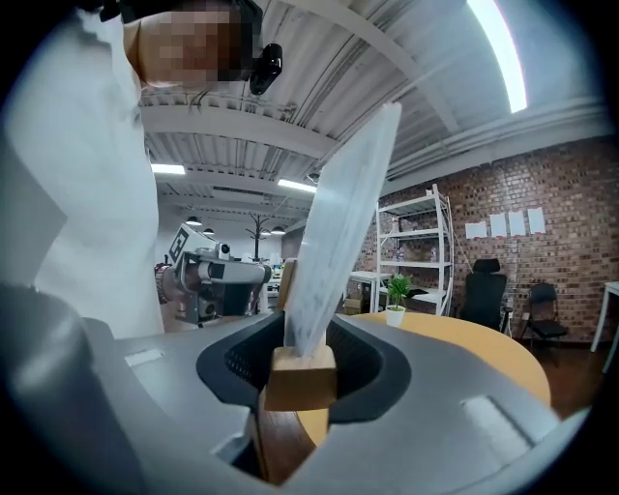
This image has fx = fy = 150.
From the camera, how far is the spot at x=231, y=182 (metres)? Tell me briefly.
The range from the camera to the spot at x=231, y=182 is 3.18 m.

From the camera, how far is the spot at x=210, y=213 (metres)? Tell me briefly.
The range from the camera to the spot at x=210, y=213 is 5.25 m.

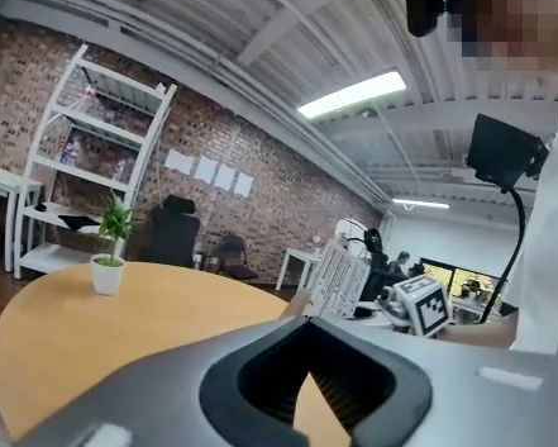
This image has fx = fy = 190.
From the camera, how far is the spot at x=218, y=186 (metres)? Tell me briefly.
The range from the camera to the spot at x=218, y=186 is 2.49 m.

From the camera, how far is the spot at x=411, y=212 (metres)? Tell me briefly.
The range from the camera to the spot at x=411, y=212 is 4.22 m.

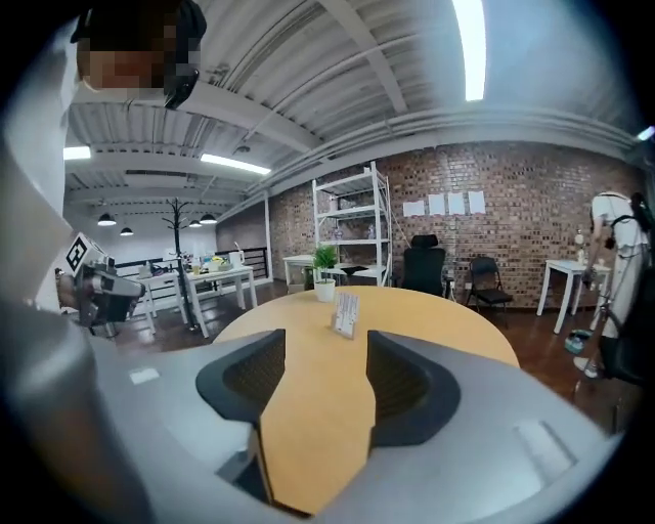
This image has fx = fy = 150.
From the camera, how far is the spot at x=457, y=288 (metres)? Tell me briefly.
The range from the camera to the spot at x=457, y=288 is 1.74 m.

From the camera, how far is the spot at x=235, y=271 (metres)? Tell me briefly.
The range from the camera to the spot at x=235, y=271 is 1.81 m.

